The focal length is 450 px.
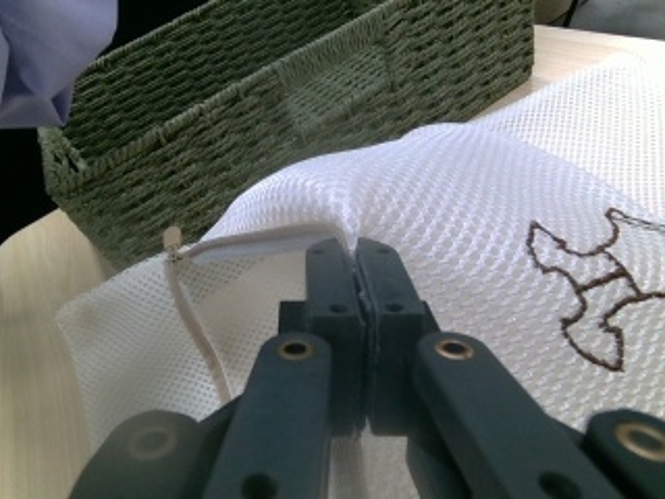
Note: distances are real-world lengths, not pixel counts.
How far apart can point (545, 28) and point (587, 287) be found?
37.2cm

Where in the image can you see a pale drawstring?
(188, 312)

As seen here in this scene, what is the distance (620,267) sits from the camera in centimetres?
19.4

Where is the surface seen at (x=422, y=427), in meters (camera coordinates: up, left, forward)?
(-0.029, -0.014, 0.073)

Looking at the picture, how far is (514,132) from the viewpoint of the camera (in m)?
0.349

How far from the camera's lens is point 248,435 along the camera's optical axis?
5.4 cm

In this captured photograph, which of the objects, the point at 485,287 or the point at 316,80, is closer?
the point at 485,287

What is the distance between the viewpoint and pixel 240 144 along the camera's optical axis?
0.286 metres

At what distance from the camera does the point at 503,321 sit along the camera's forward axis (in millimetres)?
174

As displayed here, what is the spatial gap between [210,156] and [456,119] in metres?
0.209

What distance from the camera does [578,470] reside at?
0.051 m

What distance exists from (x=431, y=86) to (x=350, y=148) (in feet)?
0.264

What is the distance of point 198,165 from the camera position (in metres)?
0.277

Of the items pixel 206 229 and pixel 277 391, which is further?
pixel 206 229

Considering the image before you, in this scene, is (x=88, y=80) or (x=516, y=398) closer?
(x=516, y=398)

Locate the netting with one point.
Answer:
[491, 196]

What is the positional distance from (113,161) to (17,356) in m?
0.203

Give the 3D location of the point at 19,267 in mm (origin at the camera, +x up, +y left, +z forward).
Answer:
(-18, 316, 436)

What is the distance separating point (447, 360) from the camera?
0.070m
